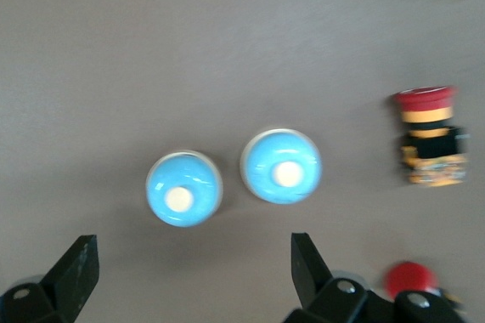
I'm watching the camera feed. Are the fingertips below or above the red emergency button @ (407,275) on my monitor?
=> above
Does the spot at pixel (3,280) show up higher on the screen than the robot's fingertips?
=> no
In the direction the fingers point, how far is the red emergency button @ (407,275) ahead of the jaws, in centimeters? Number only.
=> 9.8
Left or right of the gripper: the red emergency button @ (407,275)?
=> right
